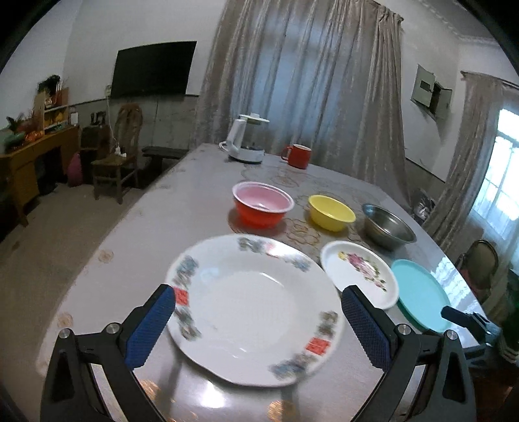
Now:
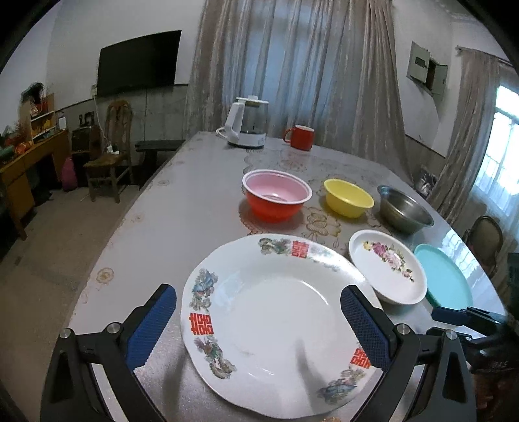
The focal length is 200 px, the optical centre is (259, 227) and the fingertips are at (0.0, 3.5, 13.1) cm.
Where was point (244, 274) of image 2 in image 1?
[222, 264]
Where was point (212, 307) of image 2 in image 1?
[191, 286]
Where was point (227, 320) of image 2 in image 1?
[203, 299]
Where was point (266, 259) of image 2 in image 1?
[242, 254]
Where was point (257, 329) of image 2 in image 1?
[227, 311]
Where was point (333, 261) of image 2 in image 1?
[303, 263]
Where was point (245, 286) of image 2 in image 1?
[222, 274]
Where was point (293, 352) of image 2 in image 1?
[255, 332]
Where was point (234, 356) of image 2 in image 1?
[203, 327]
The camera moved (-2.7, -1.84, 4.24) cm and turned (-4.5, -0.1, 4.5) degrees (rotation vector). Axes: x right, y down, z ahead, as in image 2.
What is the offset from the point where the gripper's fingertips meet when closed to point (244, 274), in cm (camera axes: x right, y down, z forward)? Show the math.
In image 1: (222, 264)
Lens distortion: small
Without the rotation = (222, 264) rotated by (4.5, 0.1, -4.5) degrees = (225, 251)
Disparity in y = 251 − 274 = -23 px
Pixels from centre = 251 − 227 = 24 px
Depth = (focal length × move down − pixels from centre × move ahead) ÷ disparity = (200 × (-1.84) − 24 × 4.24) ÷ (-23) = (-368 − 101.76) ÷ (-23) = -469.76 ÷ (-23) = 20.4 cm
Right of the camera = (x − centre x) × depth ÷ focal length = (244 − 259) × 20.4 ÷ 200 = -1.5 cm
Down from the camera = (y − centre y) × depth ÷ focal length = (274 − 227) × 20.4 ÷ 200 = 4.8 cm
Offset = (right, down, depth) − fingertips = (-1.5, 4.8, 20.4) − (0.0, 3.5, 13.1) = (-1.5, 1.3, 7.3) cm
Between the fingers? no
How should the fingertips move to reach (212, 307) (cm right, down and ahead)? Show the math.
In image 1: (191, 286)
Lens distortion: small
Without the rotation = (191, 286) rotated by (4.5, 0.1, -4.5) degrees = (197, 274)
Disparity in y = 274 − 307 = -33 px
Pixels from centre = 274 − 227 = 47 px
Depth = (focal length × move down − pixels from centre × move ahead) ÷ disparity = (200 × (-1.84) − 47 × 4.24) ÷ (-33) = (-368 − 199.28) ÷ (-33) = -567.28 ÷ (-33) = 17.2 cm
Right of the camera ≈ -4.3 cm
Down from the camera ≈ 7.4 cm
Offset = (right, down, depth) − fingertips = (-4.3, 7.4, 17.2) − (0.0, 3.5, 13.1) = (-4.3, 3.9, 4.1) cm
Between the fingers? no
